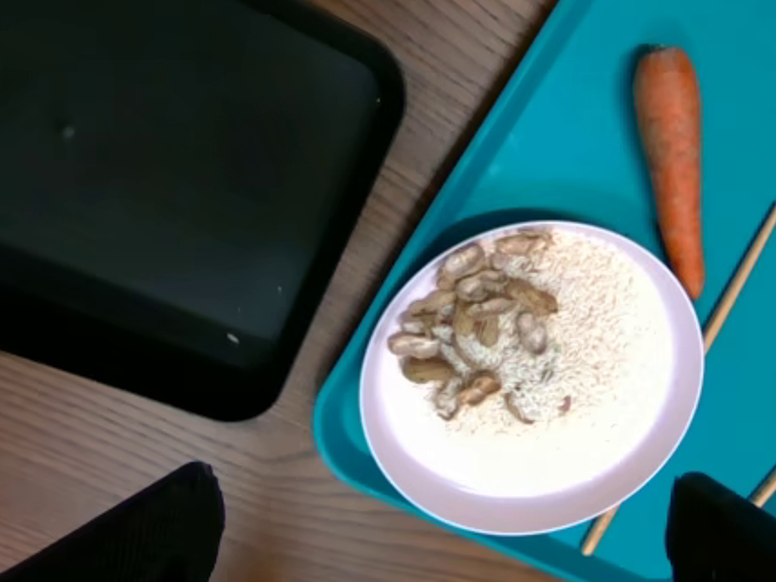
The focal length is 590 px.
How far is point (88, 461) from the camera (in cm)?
32.0
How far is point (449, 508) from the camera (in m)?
0.334
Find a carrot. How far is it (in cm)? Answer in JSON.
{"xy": [666, 73], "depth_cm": 26.5}
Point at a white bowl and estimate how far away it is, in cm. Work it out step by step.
Pixel: (491, 511)
Endpoints: (362, 378), (700, 378)
Size in pixels = 700 - 362 = 338 px
Real size ≈ 18.3 cm
Depth = focal length · real size / size in pixels = 590 · 18.3 / 338 = 31.9 cm
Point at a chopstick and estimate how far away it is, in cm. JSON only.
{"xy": [729, 295], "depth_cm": 32.6}
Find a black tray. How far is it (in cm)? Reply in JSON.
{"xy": [131, 119], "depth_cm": 26.5}
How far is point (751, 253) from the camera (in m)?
0.321
